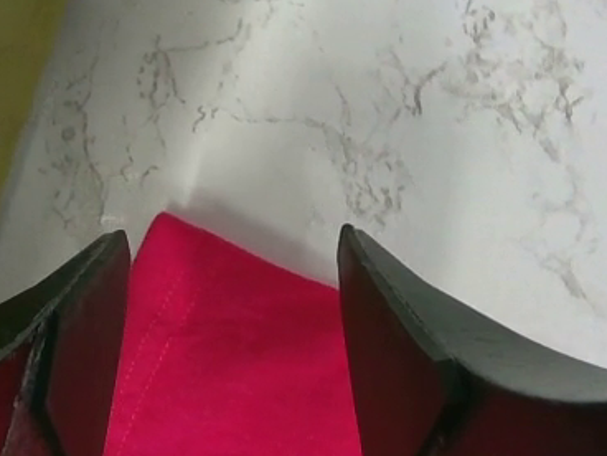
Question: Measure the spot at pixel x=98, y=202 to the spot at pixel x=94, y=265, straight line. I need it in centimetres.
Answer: ~7.6 centimetres

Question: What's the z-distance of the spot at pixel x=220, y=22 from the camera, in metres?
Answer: ~0.175 metres

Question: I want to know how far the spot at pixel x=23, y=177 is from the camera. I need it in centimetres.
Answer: ~18.8 centimetres

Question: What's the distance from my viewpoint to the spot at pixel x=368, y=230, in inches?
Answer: ~6.9 inches

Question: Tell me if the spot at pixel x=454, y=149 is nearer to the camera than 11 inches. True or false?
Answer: true

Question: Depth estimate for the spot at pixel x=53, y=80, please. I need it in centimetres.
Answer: ~18.4 centimetres

